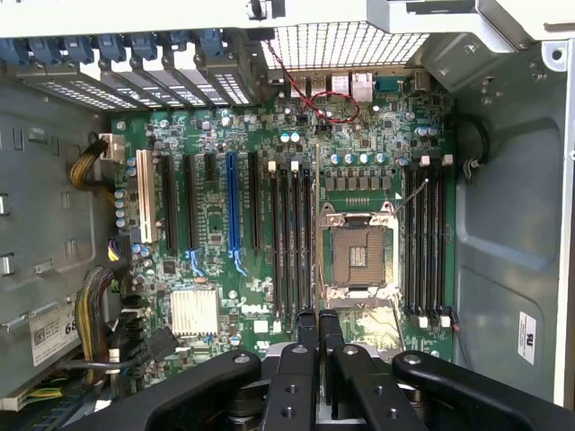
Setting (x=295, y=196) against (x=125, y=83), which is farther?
(x=295, y=196)

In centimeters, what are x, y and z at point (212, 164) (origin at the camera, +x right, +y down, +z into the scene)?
(-6.9, -5.1, 32.8)

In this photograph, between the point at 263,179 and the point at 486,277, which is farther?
the point at 263,179

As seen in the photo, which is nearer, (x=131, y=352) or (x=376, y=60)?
(x=376, y=60)

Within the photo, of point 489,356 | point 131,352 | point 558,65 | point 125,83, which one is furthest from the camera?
point 131,352

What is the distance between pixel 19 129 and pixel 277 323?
25.8 cm

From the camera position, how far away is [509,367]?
246mm

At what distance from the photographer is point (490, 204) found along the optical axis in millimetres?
271

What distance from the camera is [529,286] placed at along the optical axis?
22.0 centimetres

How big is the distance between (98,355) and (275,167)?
0.687ft

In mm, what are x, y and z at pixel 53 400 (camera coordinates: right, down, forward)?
(-196, 153, 294)

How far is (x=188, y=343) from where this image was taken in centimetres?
34.9

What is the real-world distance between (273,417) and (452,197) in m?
0.305

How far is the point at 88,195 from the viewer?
0.309 m

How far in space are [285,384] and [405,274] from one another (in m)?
0.273

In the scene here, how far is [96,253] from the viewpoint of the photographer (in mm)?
318

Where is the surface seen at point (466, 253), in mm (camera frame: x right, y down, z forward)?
(159, 30, 312)

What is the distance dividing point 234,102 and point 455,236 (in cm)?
23.6

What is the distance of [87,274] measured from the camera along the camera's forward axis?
0.267m

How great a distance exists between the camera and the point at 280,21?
0.177 metres

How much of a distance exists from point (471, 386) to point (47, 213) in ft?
0.938

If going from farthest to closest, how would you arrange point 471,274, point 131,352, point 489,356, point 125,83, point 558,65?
point 131,352 → point 471,274 → point 489,356 → point 125,83 → point 558,65

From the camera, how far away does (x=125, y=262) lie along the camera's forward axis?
287 mm
